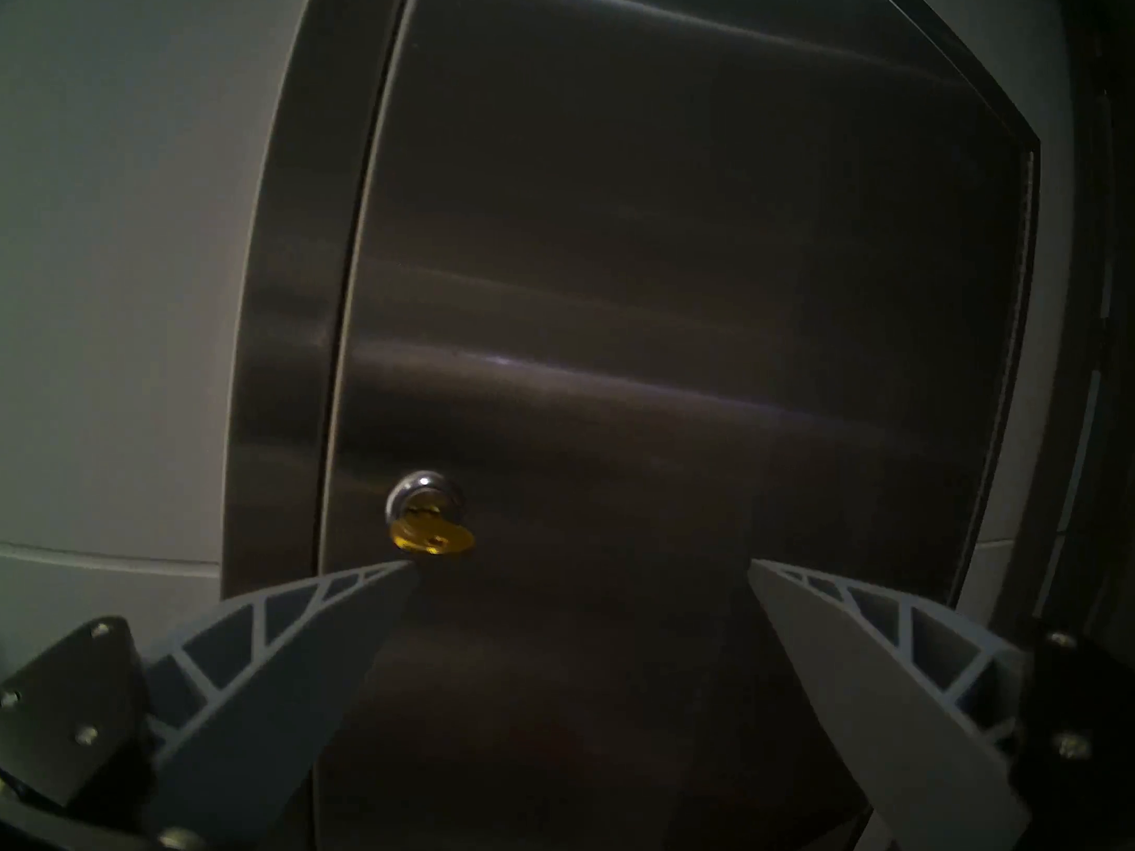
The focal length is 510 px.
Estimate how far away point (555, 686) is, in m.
0.18
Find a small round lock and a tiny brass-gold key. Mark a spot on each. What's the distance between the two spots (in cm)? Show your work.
Small round lock: pixel (425, 493), depth ≈ 14.5 cm
Tiny brass-gold key: pixel (432, 537), depth ≈ 13.9 cm
Offset across the image ≈ 1.2 cm
Depth offset = 14.5 - 13.9 = 0.6 cm
Total distance = √(offset across the image² + depth offset²) = √(1.2² + 0.6²) = 1.3 cm
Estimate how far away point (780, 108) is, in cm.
18.0
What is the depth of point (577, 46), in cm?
14.2
